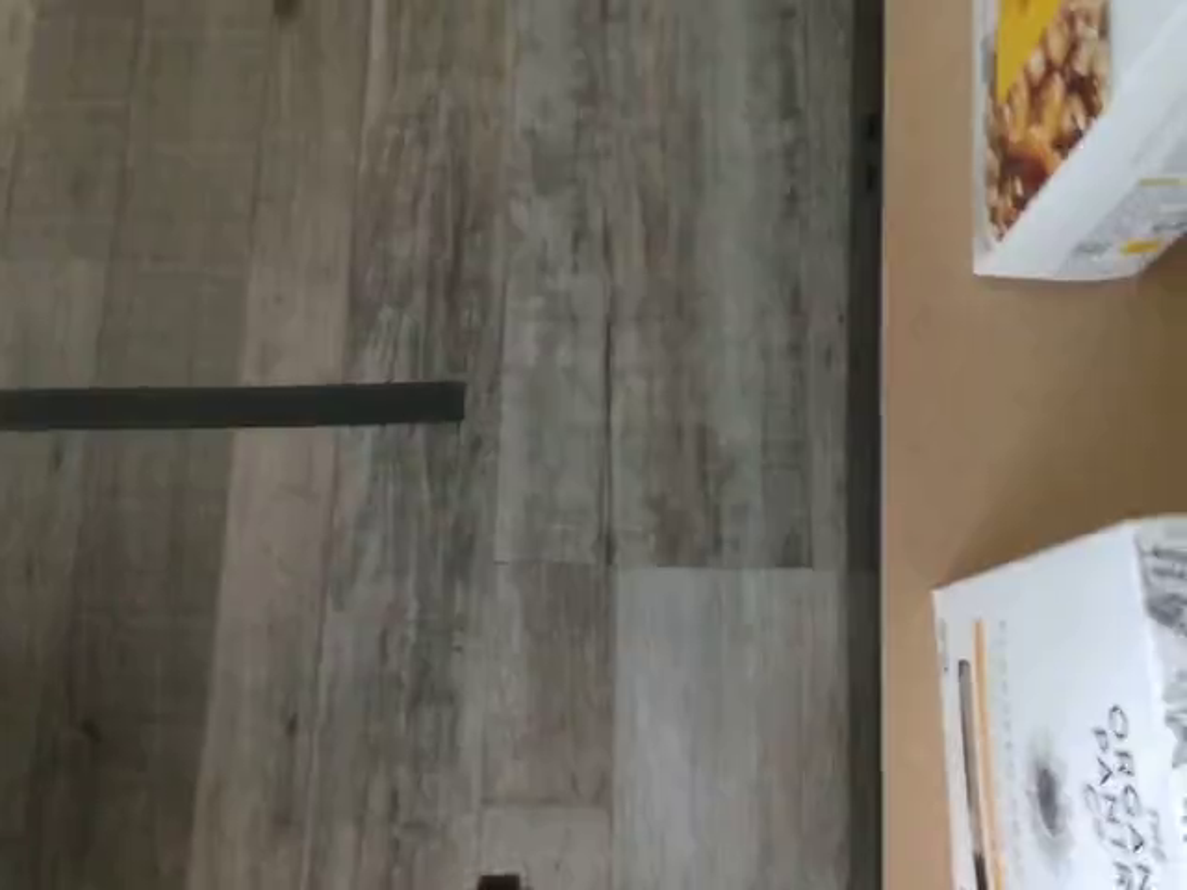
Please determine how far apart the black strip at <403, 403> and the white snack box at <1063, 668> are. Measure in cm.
It's about 31.6 cm.
